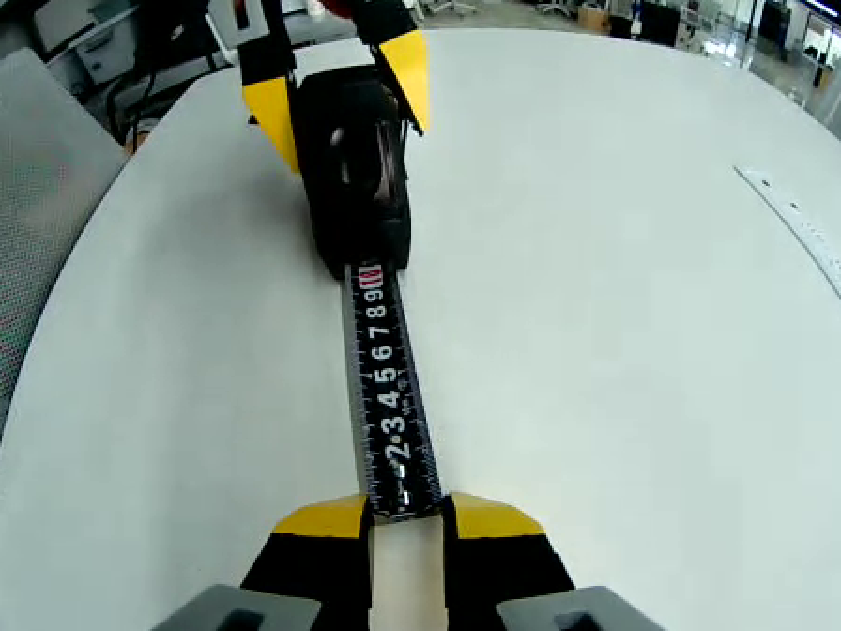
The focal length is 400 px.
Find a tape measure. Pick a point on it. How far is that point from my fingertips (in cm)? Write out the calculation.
Where the fingertips would meet: at (407, 493), depth ≈ 12.5 cm
Tape measure: at (387, 402), depth ≈ 13.1 cm
Forward = object depth - fingertip depth = 13.1 - 12.5 = 0.6 cm
Right of the fingertips ≈ -0.7 cm
Down from the fingertips ≈ -3.1 cm
Straight-line distance = sqrt(forward^2 + right^2 + down^2) = sqrt(0.6^2 + (-0.7)^2 + (-3.1)^2) = 3.2 cm
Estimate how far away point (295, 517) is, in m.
0.088
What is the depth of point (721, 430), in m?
0.122
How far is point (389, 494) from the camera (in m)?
0.111
